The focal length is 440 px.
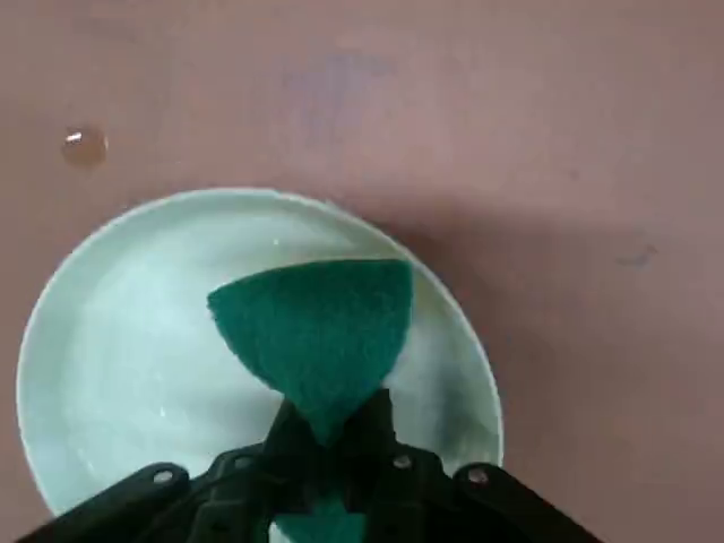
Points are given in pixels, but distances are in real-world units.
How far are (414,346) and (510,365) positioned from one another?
0.123 feet

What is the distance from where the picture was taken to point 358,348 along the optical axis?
0.133 m

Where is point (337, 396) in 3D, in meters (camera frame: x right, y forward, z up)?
(-0.008, 0.128, -0.035)

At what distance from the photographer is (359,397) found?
12.9cm

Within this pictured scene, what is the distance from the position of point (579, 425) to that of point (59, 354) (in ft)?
0.673

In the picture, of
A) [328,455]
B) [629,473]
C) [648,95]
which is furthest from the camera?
[629,473]

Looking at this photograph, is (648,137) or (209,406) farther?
(209,406)

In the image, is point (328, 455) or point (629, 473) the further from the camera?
point (629, 473)

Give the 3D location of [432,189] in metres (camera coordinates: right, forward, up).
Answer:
(0.024, 0.155, 0.031)

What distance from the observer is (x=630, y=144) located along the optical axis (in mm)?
145

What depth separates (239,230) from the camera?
0.525ft

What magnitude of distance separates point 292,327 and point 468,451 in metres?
0.082

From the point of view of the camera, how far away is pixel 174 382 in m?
0.178

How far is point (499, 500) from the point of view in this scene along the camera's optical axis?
0.089 metres

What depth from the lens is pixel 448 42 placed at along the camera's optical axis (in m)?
0.145

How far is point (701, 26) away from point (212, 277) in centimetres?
18.4

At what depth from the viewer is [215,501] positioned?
3.36 inches
